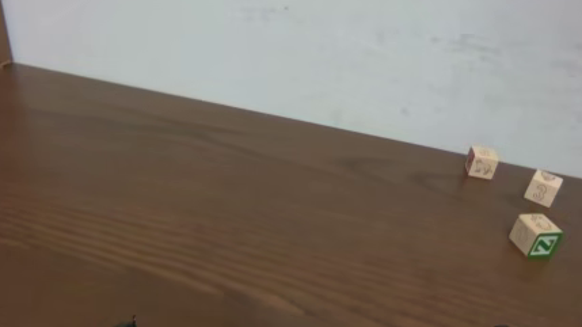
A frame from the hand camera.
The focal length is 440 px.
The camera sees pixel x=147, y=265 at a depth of 34.8 centimeters.
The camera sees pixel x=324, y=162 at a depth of 53.1 centimeters.
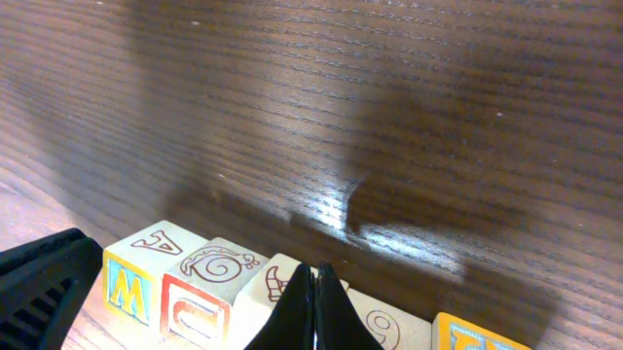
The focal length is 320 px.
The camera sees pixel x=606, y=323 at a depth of 8.9 centimeters.
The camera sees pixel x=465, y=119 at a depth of 9.1 centimeters.
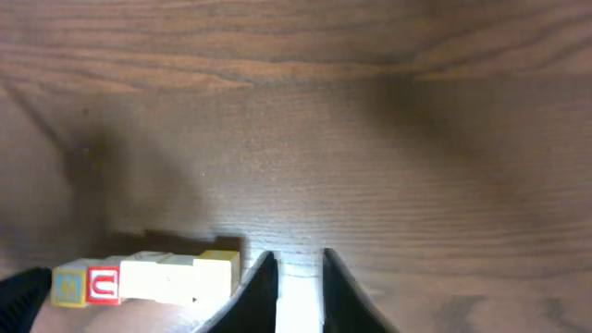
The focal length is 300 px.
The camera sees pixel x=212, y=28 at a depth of 27.2 centimeters.
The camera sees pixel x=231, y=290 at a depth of 23.7 centimeters.
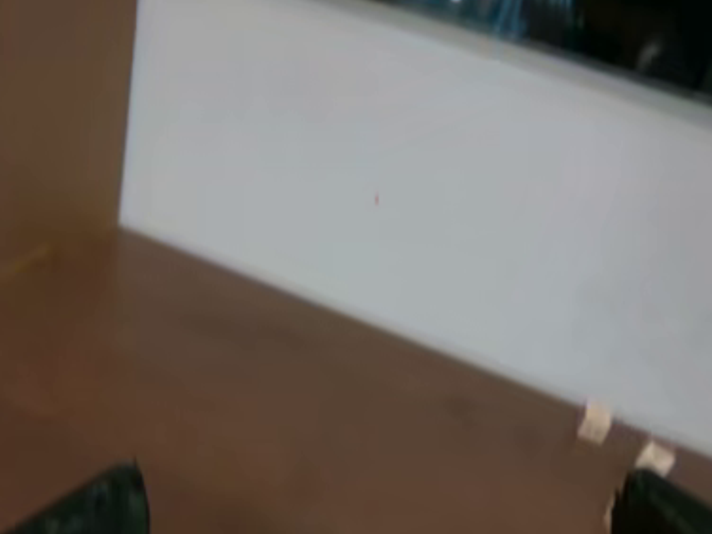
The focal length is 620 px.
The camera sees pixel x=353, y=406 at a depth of 65.8 centimeters.
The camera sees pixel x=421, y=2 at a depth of 69.9 centimeters.
